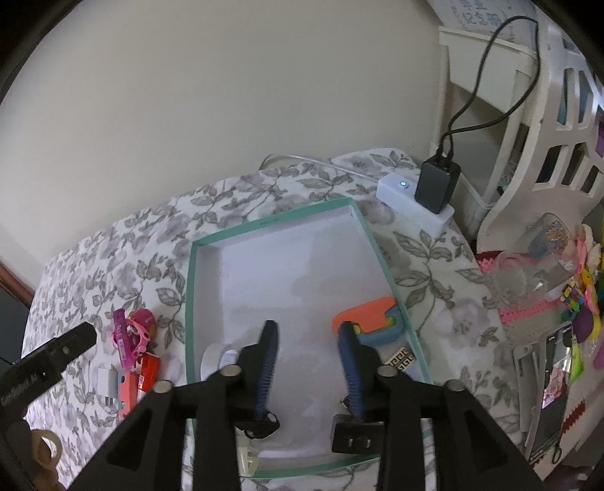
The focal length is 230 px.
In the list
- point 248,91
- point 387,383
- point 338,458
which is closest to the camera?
point 387,383

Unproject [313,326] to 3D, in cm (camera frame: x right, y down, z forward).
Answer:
(0.8, 6.5, 24.3)

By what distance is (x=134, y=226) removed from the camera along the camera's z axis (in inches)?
16.18

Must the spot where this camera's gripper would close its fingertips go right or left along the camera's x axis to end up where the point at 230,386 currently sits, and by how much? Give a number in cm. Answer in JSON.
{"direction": "left", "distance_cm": 2.7}

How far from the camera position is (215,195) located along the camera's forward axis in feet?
1.318

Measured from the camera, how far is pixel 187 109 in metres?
0.317

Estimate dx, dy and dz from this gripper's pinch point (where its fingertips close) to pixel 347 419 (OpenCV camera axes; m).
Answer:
(0.034, 0.094, 0.036)

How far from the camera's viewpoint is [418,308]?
23.6 centimetres

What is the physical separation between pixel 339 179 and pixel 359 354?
33.9 centimetres

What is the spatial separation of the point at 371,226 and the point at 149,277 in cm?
35.5

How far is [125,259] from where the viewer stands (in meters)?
0.359

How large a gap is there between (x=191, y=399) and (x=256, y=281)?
0.223 meters

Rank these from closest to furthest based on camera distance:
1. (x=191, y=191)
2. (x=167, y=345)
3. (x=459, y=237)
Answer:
1. (x=167, y=345)
2. (x=459, y=237)
3. (x=191, y=191)

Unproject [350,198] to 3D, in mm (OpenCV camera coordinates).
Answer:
(59, -91, 299)

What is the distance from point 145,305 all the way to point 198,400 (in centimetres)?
31.4

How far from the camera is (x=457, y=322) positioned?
8.59 inches

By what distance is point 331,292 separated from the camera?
0.261 meters

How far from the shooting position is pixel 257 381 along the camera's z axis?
74 mm

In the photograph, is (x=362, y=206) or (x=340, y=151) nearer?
(x=362, y=206)

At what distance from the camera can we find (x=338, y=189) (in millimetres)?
357

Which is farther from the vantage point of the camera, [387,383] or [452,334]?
[452,334]

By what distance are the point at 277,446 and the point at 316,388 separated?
75mm

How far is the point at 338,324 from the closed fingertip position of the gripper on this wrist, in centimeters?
9.6

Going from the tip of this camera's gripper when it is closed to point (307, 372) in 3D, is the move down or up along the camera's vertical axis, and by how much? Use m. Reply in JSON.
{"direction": "down", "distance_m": 0.070}

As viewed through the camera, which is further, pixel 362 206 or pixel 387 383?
pixel 362 206

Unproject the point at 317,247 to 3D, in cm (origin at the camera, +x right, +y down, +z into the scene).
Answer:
(1.5, -2.3, 29.7)

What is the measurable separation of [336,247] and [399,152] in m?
0.270
